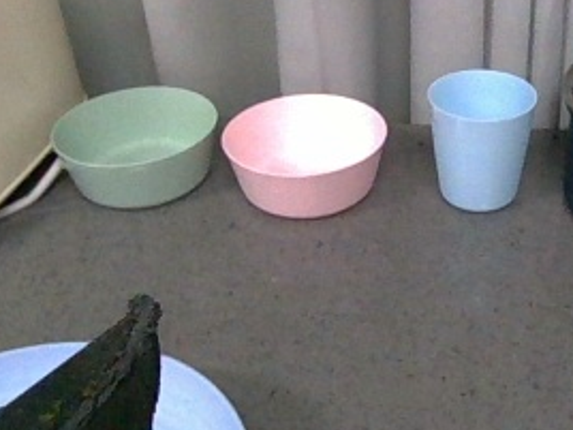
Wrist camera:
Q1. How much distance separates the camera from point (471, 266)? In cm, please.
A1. Around 54.2 centimetres.

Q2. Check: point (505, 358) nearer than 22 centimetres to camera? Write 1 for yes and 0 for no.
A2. 0

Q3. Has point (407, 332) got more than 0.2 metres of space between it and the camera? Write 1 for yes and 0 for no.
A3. 1

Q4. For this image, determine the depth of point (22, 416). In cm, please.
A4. Depth: 8.5 centimetres.

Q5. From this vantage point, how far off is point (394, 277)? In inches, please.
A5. Somewhere near 21.3 inches.

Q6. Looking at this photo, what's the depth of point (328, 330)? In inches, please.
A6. That's 19.9 inches.

